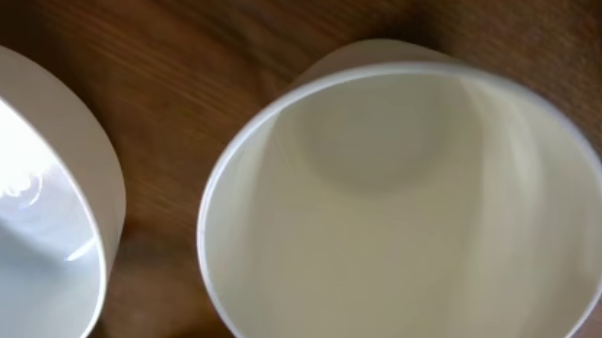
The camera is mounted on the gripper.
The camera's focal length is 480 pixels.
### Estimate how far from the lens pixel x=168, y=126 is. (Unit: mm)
171 mm

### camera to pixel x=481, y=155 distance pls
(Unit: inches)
6 in

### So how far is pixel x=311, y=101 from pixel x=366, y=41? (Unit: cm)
3 cm

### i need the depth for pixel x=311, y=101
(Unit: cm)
16 cm

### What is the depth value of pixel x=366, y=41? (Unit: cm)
15 cm

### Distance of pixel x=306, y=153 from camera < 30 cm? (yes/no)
yes

